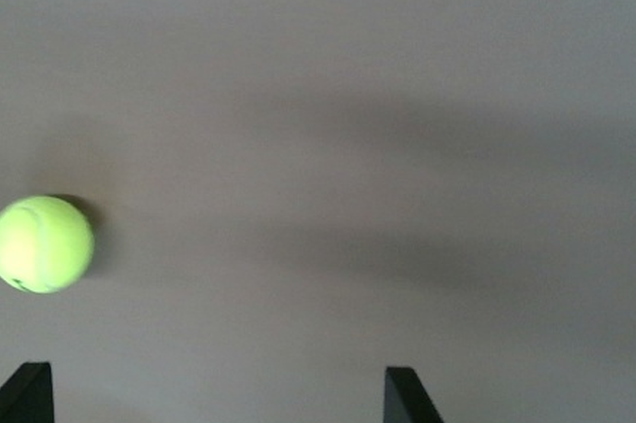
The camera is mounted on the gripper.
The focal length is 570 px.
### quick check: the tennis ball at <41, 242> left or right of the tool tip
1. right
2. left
2

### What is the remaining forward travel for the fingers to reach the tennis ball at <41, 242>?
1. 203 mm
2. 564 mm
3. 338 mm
1

